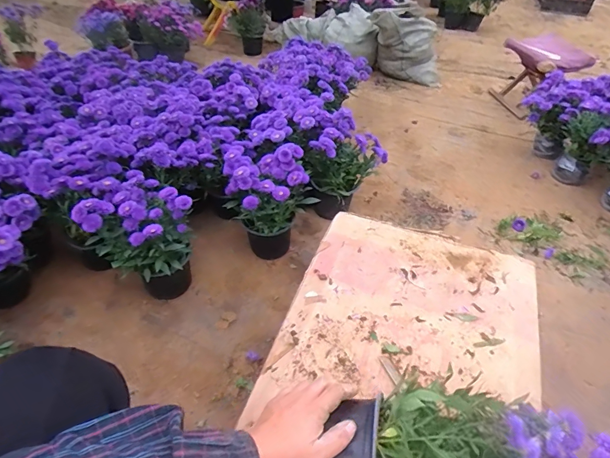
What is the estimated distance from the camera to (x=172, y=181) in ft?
3.634

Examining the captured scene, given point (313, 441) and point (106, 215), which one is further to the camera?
point (106, 215)

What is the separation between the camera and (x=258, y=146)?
3.865ft

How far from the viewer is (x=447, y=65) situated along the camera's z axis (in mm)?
2444

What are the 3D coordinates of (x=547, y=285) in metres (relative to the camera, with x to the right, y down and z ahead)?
(0.702, 0.164, 1.151)

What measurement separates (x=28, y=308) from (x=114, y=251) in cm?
34.5

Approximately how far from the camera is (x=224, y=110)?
127.2cm

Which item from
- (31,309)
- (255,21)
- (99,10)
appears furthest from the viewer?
(255,21)

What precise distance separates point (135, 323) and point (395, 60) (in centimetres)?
194.0

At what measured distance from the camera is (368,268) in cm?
85.0

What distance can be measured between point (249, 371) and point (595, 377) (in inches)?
31.40

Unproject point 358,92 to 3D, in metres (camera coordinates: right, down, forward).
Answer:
(0.284, -0.726, 2.086)

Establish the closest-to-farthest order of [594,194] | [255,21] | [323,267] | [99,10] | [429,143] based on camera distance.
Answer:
1. [323,267]
2. [594,194]
3. [429,143]
4. [99,10]
5. [255,21]

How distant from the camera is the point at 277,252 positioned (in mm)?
1208

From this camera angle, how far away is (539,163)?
65.84 inches

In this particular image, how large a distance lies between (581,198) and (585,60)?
0.786 meters

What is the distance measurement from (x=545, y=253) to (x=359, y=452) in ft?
3.463

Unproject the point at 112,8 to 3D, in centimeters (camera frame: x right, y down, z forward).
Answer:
(-108.7, -124.7, 219.7)

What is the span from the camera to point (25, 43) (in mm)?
1961

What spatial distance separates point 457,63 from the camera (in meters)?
2.516

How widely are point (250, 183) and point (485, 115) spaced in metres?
1.517

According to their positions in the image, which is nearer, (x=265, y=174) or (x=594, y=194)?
(x=265, y=174)

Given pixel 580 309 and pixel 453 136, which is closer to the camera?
pixel 580 309
